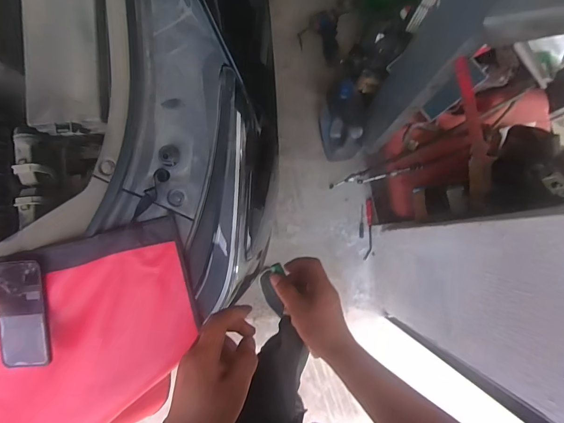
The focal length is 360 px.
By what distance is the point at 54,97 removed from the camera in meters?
0.561

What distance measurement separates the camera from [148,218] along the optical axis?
55.6 cm

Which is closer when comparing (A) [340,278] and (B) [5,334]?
(B) [5,334]

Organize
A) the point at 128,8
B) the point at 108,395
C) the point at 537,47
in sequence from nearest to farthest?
the point at 128,8
the point at 108,395
the point at 537,47

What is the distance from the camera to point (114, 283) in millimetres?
558

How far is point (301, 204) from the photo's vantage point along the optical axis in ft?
4.396

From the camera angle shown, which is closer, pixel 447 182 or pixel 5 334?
pixel 5 334

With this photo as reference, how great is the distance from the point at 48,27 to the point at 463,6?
0.674 metres

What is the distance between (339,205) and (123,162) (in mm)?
919

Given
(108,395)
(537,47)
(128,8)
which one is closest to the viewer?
(128,8)

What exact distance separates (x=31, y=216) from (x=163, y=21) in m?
0.395

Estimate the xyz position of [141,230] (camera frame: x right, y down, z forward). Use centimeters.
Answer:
(-22.6, 3.0, 55.6)

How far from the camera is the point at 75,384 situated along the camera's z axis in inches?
22.62

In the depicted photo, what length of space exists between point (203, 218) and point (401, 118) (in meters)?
0.628

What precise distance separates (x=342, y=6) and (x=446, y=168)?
2.355 feet

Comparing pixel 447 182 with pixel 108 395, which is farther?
pixel 447 182

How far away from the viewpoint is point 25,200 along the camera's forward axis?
0.582m

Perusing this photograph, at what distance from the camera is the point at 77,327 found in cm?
56.3

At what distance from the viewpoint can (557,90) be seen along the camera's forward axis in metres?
1.185

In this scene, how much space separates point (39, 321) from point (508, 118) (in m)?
1.413

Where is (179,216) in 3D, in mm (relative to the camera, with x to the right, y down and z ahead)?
(-166, 9, 563)

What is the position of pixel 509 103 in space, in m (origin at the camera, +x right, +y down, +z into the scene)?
(0.735, -0.349, 1.219)

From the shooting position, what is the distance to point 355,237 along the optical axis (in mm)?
1316
